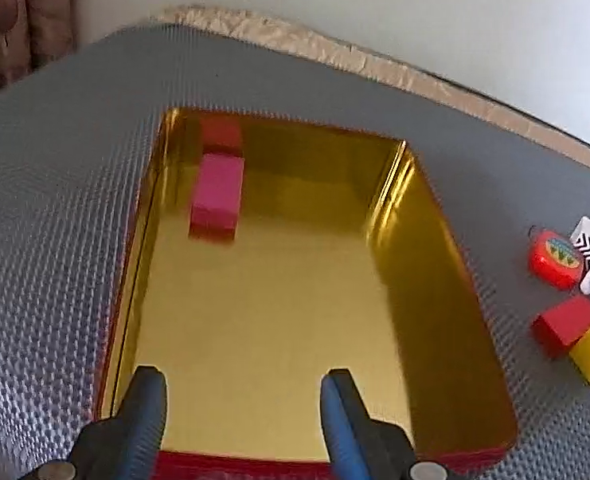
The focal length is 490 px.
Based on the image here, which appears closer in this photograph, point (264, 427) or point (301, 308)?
point (264, 427)

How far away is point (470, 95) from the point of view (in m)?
0.58

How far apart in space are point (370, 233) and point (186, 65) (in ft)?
0.96

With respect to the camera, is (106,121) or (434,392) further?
(106,121)

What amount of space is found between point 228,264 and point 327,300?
0.07 meters

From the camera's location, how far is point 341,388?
0.343 ft

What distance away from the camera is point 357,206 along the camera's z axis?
0.37 metres

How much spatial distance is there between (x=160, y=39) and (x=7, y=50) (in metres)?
0.34

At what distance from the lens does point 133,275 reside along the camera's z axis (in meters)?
0.25

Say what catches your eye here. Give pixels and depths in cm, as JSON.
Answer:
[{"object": "pink block", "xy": [216, 197], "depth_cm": 32.6}, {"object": "red block", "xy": [565, 324], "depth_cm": 29.9}, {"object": "gold tin tray", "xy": [458, 336], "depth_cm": 25.3}]

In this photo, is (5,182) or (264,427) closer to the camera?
(264,427)

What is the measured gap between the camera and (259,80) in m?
0.50

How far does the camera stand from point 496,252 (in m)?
0.36

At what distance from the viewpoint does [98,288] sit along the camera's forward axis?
0.906 ft

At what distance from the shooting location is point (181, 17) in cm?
60.3

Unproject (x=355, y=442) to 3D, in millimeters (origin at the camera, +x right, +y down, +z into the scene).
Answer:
(12, 38, 88)

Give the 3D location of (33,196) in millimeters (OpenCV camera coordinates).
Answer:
(-189, -32, 320)

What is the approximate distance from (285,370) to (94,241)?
149 millimetres
